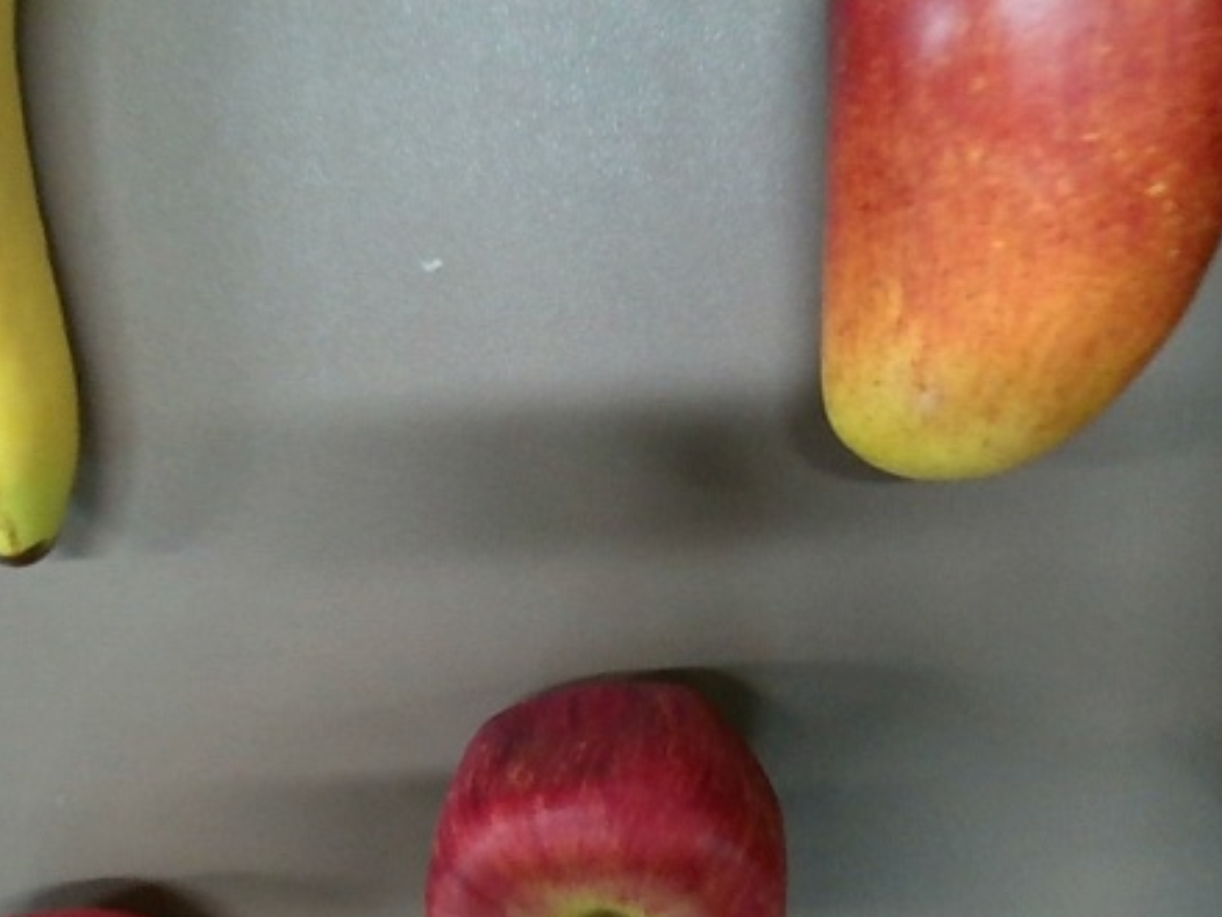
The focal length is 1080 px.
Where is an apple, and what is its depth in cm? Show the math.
Position in the image: (604, 885)
Opposite edges: (426, 889), (784, 889)
Size in the image = 784 − 426 = 358 px
Actual size ≈ 6.1 cm
Distance = focal length × actual size ÷ size in the image = 1080 × 6.1 ÷ 358 = 18.4 cm
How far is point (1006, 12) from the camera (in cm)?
13.6
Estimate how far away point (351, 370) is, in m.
0.210
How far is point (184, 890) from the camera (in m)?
0.249
